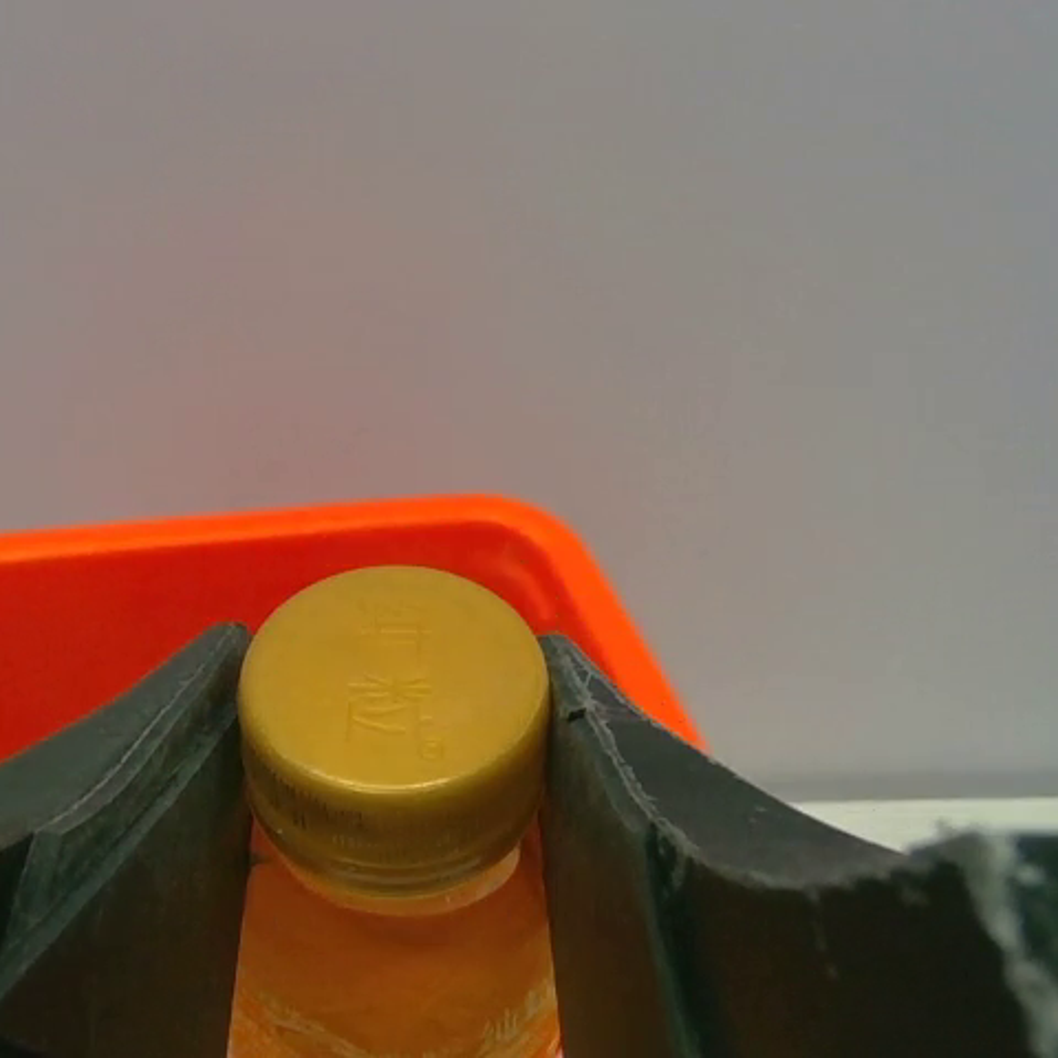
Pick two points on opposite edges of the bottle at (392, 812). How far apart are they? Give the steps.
Real span ~ 3.3 cm
Edge pixels: (254, 812), (534, 812)
Apparent span = 534 - 254 = 280 px
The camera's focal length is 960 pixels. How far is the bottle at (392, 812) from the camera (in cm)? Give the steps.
Distance = focal length * real span / apparent span = 960 * 3.3 / 280 = 11.3 cm
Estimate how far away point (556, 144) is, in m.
0.448
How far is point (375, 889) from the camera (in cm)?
11.0
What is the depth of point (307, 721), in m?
0.108
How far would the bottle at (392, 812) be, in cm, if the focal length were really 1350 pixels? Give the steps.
Distance = focal length * real span / apparent span = 1350 * 3.3 / 280 = 15.9 cm
